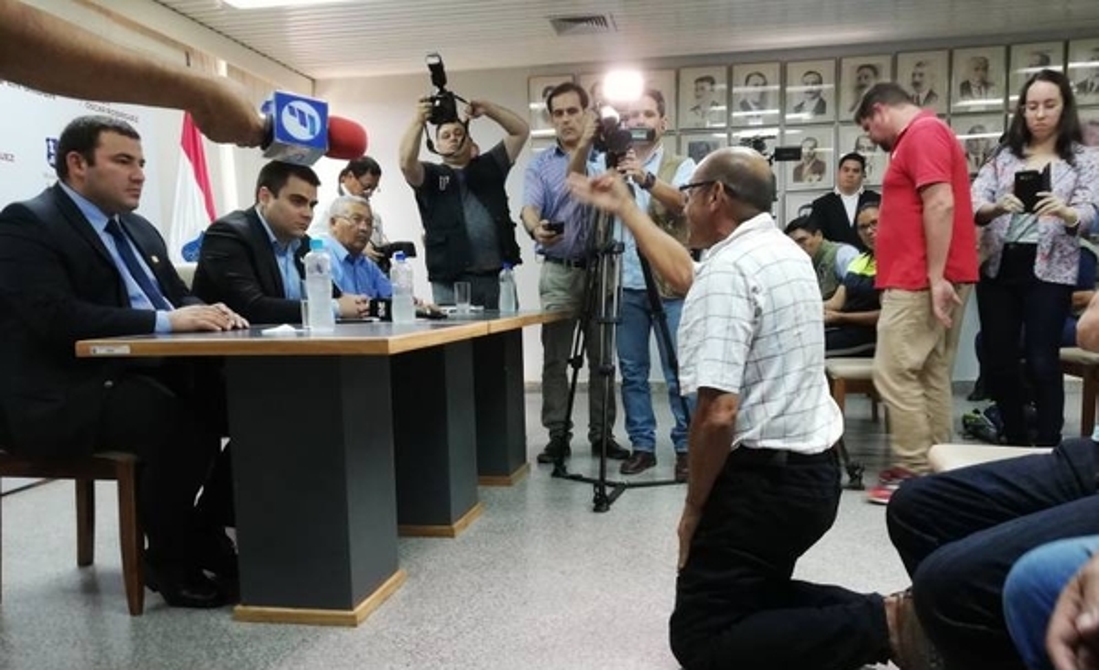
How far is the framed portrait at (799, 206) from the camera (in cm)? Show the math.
Edges: (775, 218), (831, 189)
Physical span: about 40.6 cm
Span in the image = sqrt((831 - 775)^2 + (218 - 189)^2) = 63 px
Focal length: about 790 px
Depth = focal length * physical span / span in the image = 790 * 40.6 / 63 = 509.1 cm
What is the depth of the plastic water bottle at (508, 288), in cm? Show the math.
Edges: (508, 267), (508, 314)
Physical span: about 20.0 cm
Span in the image = 314 - 267 = 47 px
Depth = focal length * physical span / span in the image = 790 * 20.0 / 47 = 336.2 cm
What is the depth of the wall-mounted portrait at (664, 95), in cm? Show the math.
Edges: (667, 69), (667, 129)
Physical span: about 39.5 cm
Span in the image = 129 - 69 = 60 px
Depth = focal length * physical span / span in the image = 790 * 39.5 / 60 = 520.1 cm
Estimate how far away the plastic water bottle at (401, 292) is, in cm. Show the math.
Edges: (401, 251), (404, 324)
Physical span: about 22.8 cm
Span in the image = sqrt((404 - 401)^2 + (324 - 251)^2) = 73 px
Depth = focal length * physical span / span in the image = 790 * 22.8 / 73 = 246.7 cm
